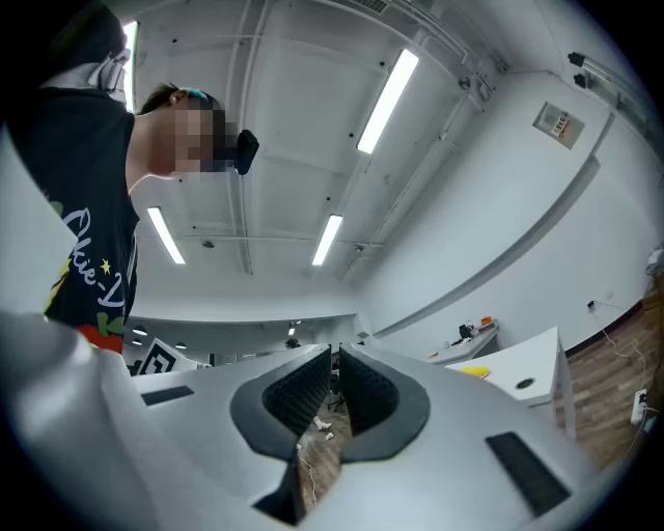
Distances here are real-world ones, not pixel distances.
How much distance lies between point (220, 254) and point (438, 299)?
14.238ft

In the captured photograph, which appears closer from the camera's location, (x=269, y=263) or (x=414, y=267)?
(x=414, y=267)

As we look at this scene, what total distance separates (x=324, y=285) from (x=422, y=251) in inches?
102.41

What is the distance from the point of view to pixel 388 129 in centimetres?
168.5

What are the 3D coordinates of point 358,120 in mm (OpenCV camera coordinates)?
(333, -1881, 1607)

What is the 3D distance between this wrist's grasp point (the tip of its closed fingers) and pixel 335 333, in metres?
6.29

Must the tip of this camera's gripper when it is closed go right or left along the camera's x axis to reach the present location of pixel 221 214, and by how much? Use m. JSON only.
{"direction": "left", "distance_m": 1.927}

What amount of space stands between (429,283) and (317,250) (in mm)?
1975

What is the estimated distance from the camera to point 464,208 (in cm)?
176.8

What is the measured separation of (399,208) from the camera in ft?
8.80

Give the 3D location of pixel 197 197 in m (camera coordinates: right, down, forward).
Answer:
(-2.184, -1.087, 1.953)

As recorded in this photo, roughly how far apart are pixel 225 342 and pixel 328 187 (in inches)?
259.17

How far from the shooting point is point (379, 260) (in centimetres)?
355.3

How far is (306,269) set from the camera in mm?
4059

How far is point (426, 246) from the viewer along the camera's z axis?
240.2 centimetres

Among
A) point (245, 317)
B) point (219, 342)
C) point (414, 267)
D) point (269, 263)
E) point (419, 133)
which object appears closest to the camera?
point (419, 133)

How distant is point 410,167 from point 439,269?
5.449ft

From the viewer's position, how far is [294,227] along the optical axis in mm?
2916

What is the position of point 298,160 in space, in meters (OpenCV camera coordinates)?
(-0.484, -1.465, 1.931)

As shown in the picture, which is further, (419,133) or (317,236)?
(317,236)

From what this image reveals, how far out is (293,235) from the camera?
121.09 inches

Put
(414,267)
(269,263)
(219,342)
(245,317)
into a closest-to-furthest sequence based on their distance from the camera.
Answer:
(414,267) → (245,317) → (269,263) → (219,342)

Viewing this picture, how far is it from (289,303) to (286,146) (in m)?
3.11

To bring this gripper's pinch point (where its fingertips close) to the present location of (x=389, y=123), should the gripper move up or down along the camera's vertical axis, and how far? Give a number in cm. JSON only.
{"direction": "up", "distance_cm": 195.6}

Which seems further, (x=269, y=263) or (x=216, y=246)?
(x=269, y=263)

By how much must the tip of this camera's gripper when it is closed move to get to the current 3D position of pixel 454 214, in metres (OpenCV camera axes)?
(1.803, -0.800, 1.804)

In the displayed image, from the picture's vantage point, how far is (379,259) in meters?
3.55
